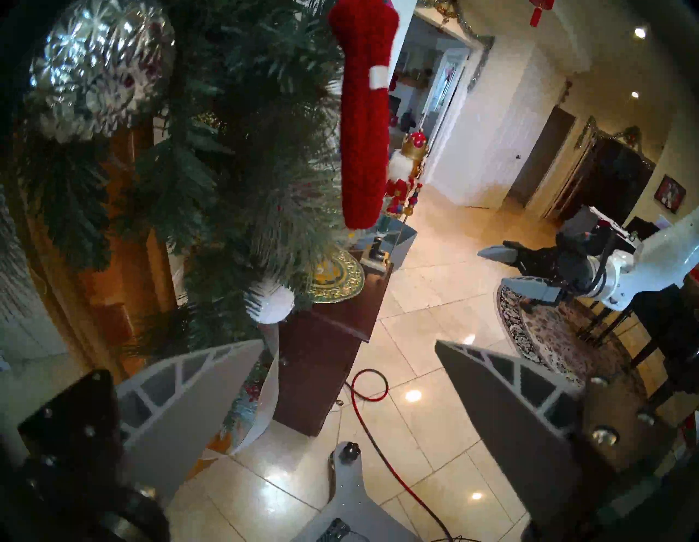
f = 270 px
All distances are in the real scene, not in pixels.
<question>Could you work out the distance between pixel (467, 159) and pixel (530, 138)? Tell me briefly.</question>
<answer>roughly 1.06 m</answer>
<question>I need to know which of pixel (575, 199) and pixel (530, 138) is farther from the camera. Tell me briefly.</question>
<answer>The farther one is pixel (575, 199).</answer>
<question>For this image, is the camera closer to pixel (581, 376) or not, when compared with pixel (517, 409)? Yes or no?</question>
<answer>no</answer>
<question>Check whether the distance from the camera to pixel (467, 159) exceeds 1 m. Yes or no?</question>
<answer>yes</answer>
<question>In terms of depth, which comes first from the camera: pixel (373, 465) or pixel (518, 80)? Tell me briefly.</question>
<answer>Pixel (373, 465), it seems.</answer>
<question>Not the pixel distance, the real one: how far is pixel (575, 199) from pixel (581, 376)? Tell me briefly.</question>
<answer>Straight line: 3.98 m.</answer>
